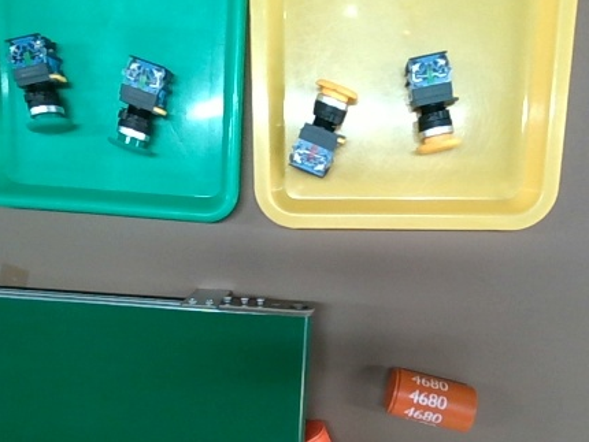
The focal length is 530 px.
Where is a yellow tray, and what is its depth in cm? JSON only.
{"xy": [348, 22], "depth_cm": 46.2}
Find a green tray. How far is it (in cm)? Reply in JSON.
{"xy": [174, 15], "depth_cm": 47.1}
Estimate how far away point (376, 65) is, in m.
0.468
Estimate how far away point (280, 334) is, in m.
0.458
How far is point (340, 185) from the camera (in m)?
0.493
